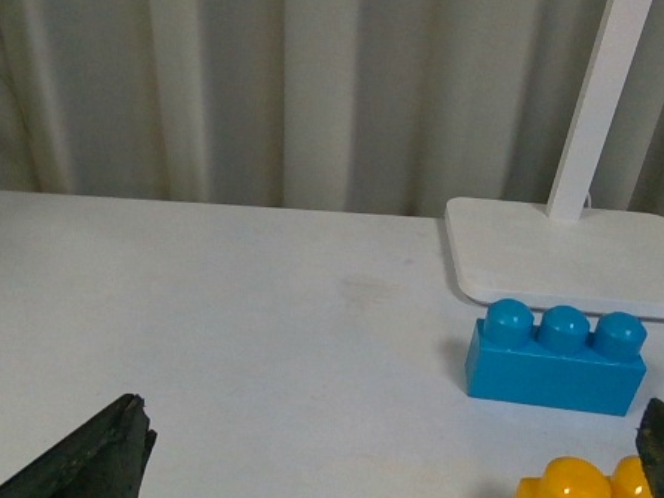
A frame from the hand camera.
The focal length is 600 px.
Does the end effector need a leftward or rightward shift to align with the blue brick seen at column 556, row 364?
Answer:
right
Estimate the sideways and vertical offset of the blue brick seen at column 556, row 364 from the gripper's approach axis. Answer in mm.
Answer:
right by 120 millimeters; down by 133 millimeters
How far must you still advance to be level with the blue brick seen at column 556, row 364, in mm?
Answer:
200 millimeters
